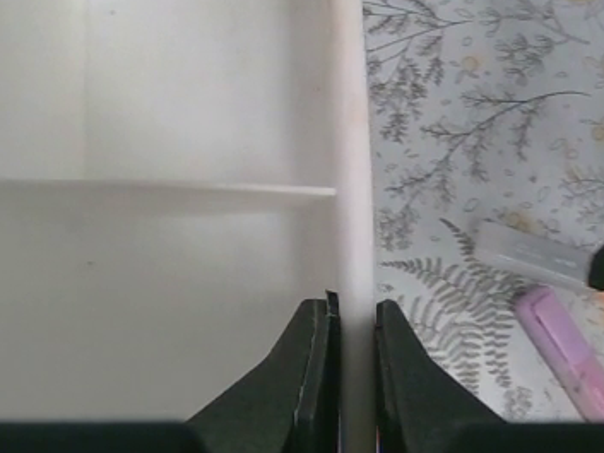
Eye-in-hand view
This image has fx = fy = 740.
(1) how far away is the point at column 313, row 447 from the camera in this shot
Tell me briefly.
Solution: 0.074 meters or so.
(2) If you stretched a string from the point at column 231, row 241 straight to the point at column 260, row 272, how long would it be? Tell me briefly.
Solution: Approximately 0.011 meters.
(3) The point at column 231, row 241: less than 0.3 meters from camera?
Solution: Yes
